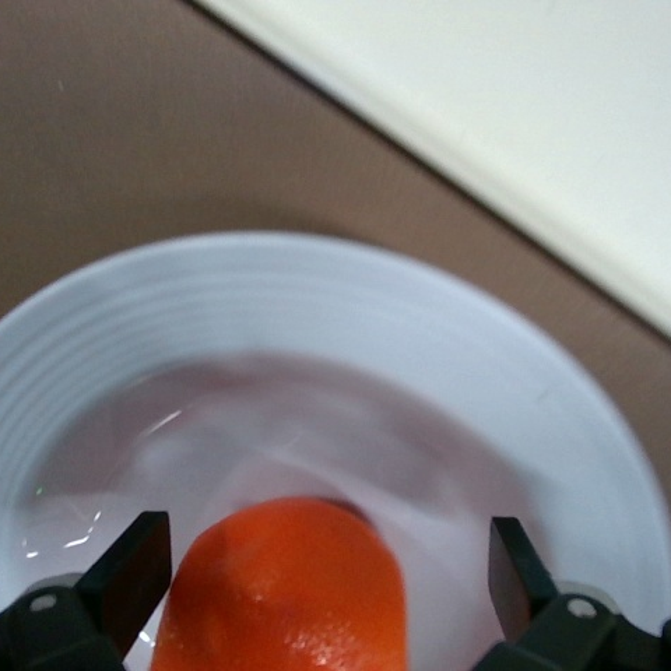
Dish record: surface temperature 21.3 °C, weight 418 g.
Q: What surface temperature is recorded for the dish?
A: 21.3 °C
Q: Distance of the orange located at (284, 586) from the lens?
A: 5.1 in from the camera.
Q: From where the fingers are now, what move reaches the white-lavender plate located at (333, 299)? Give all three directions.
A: 0.1 in right, 2.9 in up and 0.8 in back, gripper frame.
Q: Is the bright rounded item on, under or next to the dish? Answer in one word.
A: On
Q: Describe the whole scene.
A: A pale, ridged plate rests on a brown surface and holds a glossy orange-red rounded object that is cut off by the bottom edge. Black gripper jaws come in at the lower left and lower right. A flat, off-white object with a straight edge fills the top right corner.
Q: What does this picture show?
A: A shiny orange-red rounded object sits on a white plate, with two black gripper jaws on either side of it.
